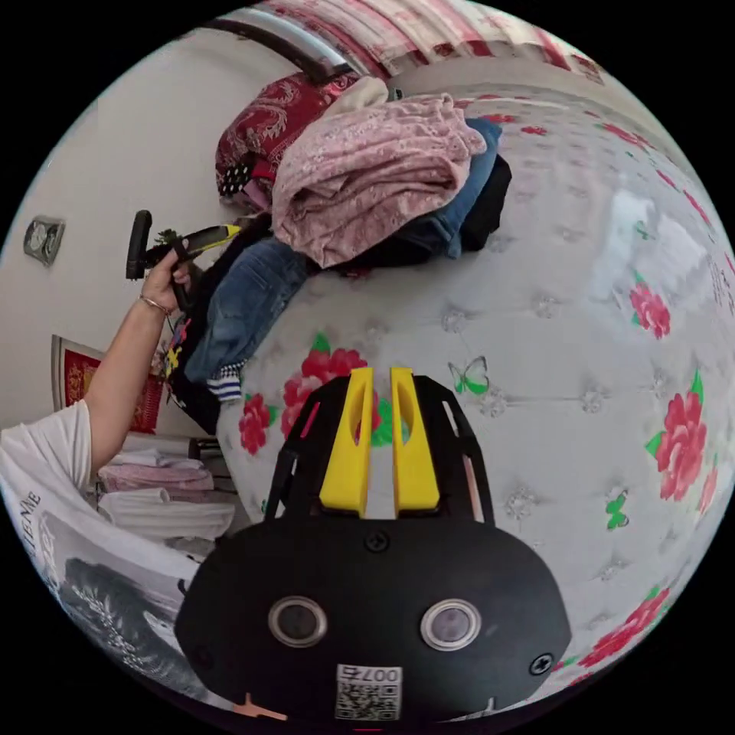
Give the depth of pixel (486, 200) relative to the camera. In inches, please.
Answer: It's 7.2 in away.
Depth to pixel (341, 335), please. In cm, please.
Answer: Maybe 34.9 cm.
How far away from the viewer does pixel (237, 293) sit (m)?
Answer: That's 0.460 m.
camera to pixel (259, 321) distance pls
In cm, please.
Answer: Somewhere near 47.9 cm.
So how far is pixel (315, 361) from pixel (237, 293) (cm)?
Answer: Roughly 30.9 cm.
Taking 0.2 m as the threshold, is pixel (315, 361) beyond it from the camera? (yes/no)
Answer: Yes
